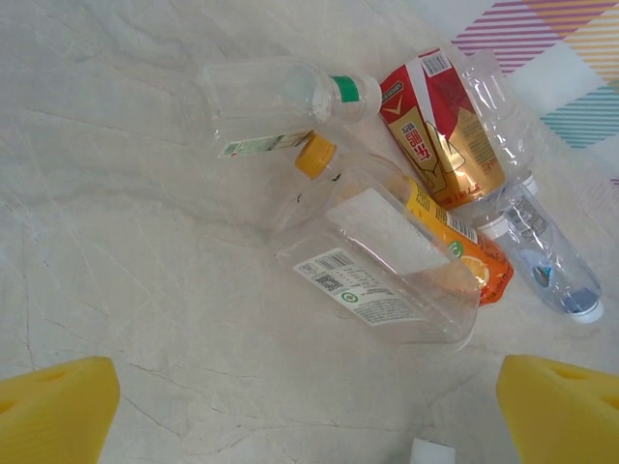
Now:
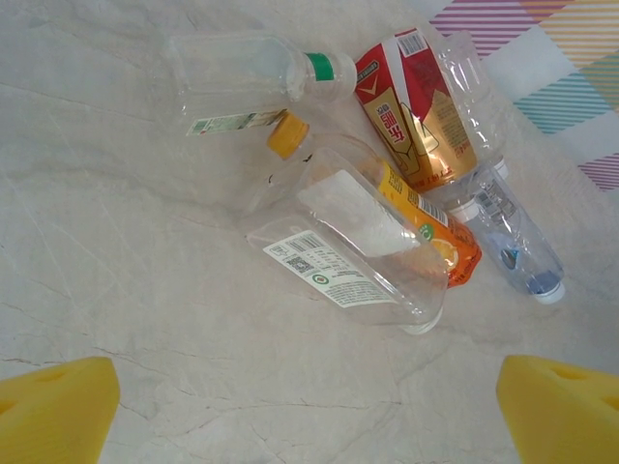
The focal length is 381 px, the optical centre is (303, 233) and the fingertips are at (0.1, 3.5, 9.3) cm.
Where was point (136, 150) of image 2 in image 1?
[171, 173]
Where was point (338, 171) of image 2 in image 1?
[366, 189]
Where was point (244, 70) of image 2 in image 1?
[272, 94]
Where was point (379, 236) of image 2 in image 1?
[408, 253]
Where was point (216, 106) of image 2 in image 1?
[246, 130]
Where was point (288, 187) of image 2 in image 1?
[317, 205]
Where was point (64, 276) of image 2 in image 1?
[103, 294]
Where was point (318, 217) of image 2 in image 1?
[348, 235]
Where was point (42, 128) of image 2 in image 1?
[85, 154]
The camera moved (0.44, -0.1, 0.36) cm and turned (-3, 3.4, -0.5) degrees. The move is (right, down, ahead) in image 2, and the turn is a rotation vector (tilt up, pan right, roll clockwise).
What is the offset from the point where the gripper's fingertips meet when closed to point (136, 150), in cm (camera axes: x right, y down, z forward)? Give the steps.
In image 1: (171, 173)
Lens distortion: small
Corrected for the turn = (171, 173) rotated by (3, -3.4, 0.5) degrees = (144, 149)
Parallax in x = 144 - 136 = 8 px, too small to triangulate
Depth by eye ≈ 25.9 cm
Right of the camera ≈ -11.5 cm
Down from the camera ≈ -5.7 cm
From the fingertips = (right, down, depth) - fingertips = (-11.5, -5.7, 25.9) - (0.1, 3.5, 9.3) = (-11.6, -9.2, 16.6) cm
If I closed now, would that point be between the fingertips? no
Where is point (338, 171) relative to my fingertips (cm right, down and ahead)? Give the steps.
In image 1: (366, 189)
Lens distortion: small
Corrected for the turn = (366, 189) rotated by (3, -3.4, 0.5) degrees = (344, 170)
Parallax in x = 344 - 338 = 6 px, too small to triangulate
Depth by eye ≈ 23.9 cm
Right of the camera = (x - centre x) × depth / focal length = (338 - 303) × 23.9 / 381 = 2.2 cm
Down from the camera = (y - centre y) × depth / focal length = (171 - 233) × 23.9 / 381 = -3.9 cm
From the fingertips = (right, down, depth) - fingertips = (2.2, -3.9, 23.9) - (0.1, 3.5, 9.3) = (2.1, -7.4, 14.6) cm
If I closed now, would that point be between the fingertips? no
